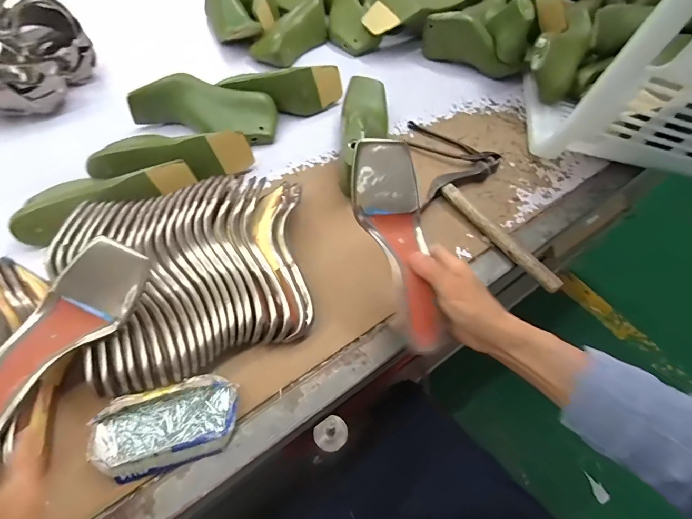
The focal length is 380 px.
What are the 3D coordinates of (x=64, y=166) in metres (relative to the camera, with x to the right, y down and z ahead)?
(-0.487, -0.162, 0.660)

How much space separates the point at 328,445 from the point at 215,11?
0.878m

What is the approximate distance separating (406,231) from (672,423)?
287mm

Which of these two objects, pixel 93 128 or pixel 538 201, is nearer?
pixel 538 201

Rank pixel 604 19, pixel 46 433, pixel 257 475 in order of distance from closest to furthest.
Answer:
1. pixel 46 433
2. pixel 257 475
3. pixel 604 19

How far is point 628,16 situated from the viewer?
0.644 meters

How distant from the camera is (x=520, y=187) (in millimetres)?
603

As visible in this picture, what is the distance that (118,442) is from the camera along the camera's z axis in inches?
14.82

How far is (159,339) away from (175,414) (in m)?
0.079

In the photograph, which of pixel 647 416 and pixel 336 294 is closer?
pixel 647 416

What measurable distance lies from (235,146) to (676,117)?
0.596 m

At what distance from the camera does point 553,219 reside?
1.856ft

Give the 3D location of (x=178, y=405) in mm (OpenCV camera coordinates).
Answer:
(-177, 153, 401)

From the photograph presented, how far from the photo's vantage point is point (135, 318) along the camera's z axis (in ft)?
1.351

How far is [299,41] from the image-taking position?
2.554 ft

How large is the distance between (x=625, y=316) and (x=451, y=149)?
978mm

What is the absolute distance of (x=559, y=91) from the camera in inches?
27.48

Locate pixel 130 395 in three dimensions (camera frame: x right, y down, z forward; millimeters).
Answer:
(-220, 139, 391)

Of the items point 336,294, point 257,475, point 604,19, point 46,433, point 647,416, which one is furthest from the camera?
point 604,19

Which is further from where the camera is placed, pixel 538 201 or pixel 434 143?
pixel 434 143

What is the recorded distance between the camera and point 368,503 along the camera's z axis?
23.97 inches

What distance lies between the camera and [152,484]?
0.369 meters

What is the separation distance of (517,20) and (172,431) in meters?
0.824
